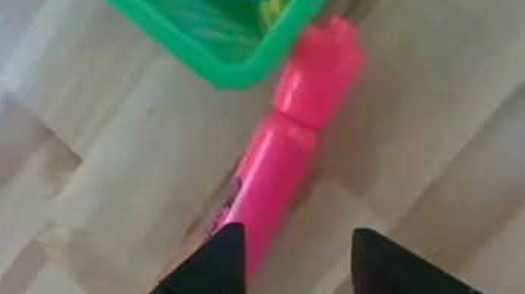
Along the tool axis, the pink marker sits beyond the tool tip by 2.0 centimetres.
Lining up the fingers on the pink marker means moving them 0.2 centimetres to the left and 1.9 centimetres up.
